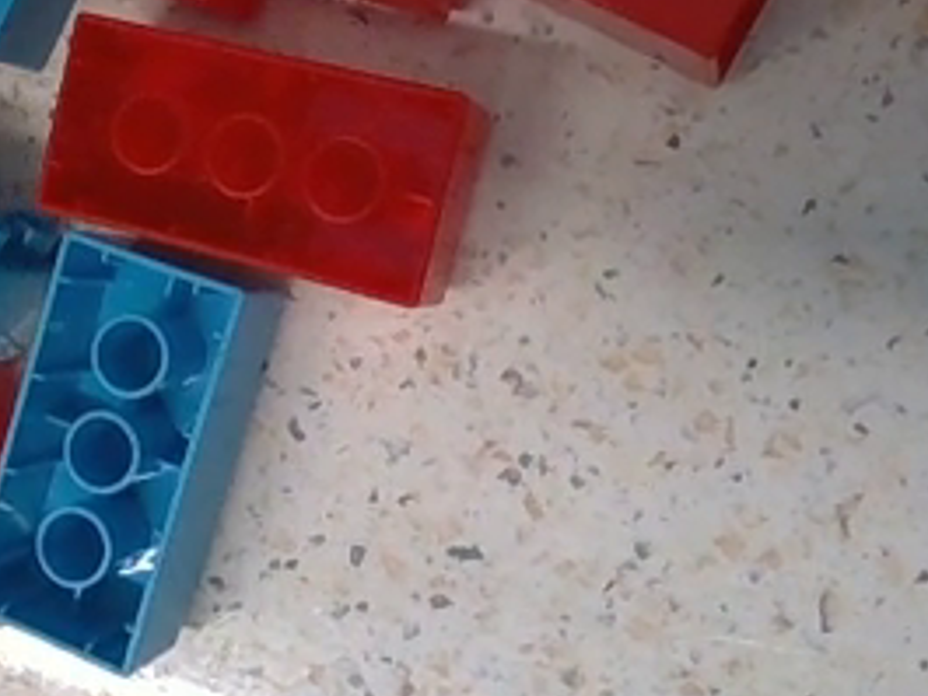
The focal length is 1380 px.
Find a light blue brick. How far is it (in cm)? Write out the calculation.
Pixel: (141, 382)
Edge pixels: (61, 646), (176, 268)
Size in pixels = sqrt((176 - 61)^2 + (646 - 268)^2) = 395 px
True size ≈ 6.3 cm
Distance = focal length * true size / size in pixels = 1380 * 6.3 / 395 = 22.0 cm
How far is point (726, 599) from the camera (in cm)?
20.7
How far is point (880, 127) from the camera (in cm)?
20.0
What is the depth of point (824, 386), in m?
0.203
